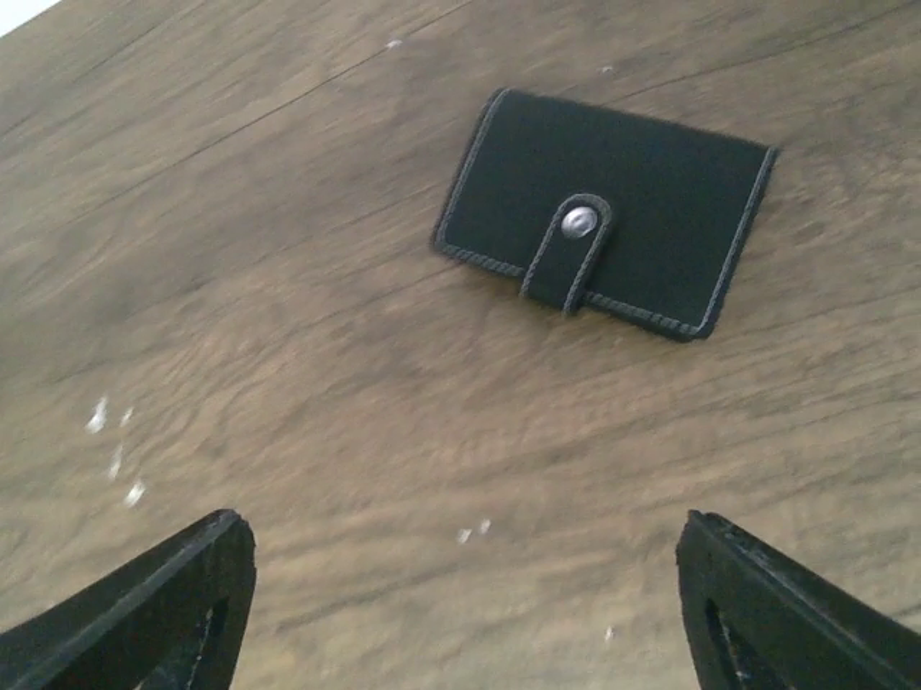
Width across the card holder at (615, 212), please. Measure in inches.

4.1

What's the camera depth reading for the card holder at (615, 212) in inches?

7.6

